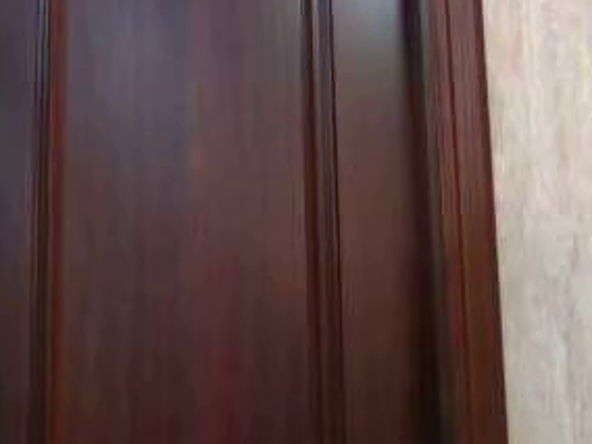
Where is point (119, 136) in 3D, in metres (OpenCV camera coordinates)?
(-0.260, -0.093, 0.994)

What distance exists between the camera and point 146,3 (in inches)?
40.64

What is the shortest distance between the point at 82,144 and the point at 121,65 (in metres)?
0.106

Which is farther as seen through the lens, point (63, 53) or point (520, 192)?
point (63, 53)

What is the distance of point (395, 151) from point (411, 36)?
0.407 ft

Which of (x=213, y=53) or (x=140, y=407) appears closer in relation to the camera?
(x=140, y=407)

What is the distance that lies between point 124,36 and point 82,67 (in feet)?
0.234

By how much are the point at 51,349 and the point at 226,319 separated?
252mm

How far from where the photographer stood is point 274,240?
3.166 ft

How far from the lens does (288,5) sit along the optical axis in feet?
3.377

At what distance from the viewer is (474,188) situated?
88.6 cm

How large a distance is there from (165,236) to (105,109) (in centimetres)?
17.2

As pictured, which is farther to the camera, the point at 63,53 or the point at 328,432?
the point at 63,53

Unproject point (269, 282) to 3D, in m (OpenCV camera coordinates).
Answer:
(-0.039, 0.064, 0.954)

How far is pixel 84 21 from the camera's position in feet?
3.365

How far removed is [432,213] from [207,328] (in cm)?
32.8

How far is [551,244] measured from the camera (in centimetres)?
88.6

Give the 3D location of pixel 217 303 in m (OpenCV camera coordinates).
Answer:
(-0.112, 0.086, 0.950)

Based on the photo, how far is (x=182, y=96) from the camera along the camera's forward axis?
100.6 centimetres

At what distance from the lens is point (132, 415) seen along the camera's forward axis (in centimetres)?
92.0

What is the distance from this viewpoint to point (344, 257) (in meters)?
0.958
